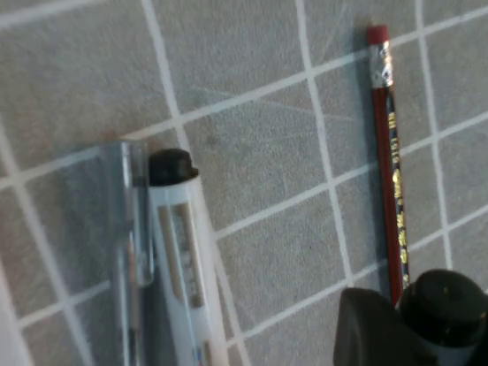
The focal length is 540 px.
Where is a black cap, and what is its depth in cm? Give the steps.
Position in the image: (171, 167)
Opposite edges: (149, 167), (193, 167)
Size in the image = 193 − 149 = 44 px
True size ≈ 1.3 cm
Distance = focal length × true size ÷ size in the image = 540 × 1.3 ÷ 44 = 16.0 cm
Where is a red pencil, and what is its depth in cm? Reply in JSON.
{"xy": [377, 34], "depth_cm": 19.2}
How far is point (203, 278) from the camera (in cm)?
16.4
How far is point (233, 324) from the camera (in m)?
0.198
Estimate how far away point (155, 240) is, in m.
0.164
